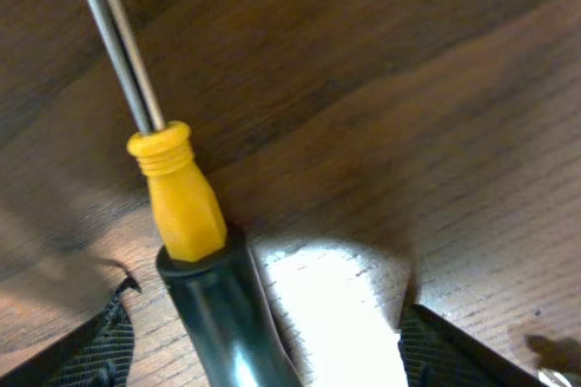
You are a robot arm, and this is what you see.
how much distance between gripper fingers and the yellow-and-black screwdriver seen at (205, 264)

3.6 centimetres

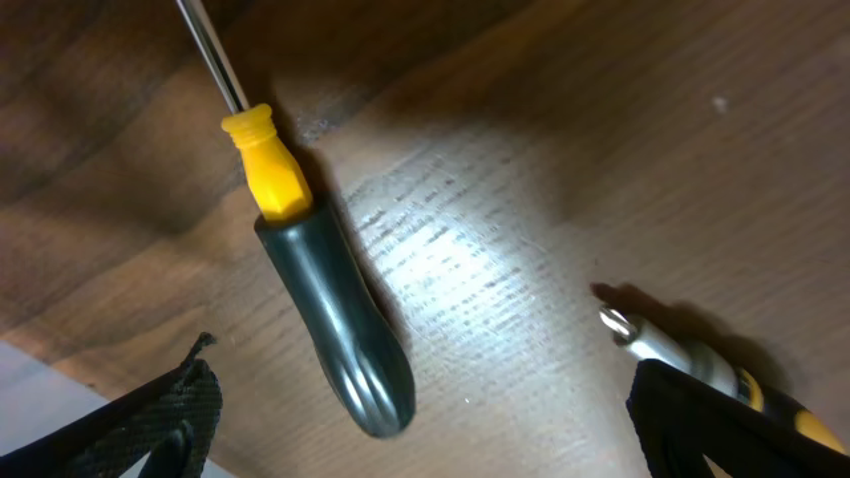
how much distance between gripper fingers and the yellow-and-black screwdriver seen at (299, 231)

4.5 centimetres

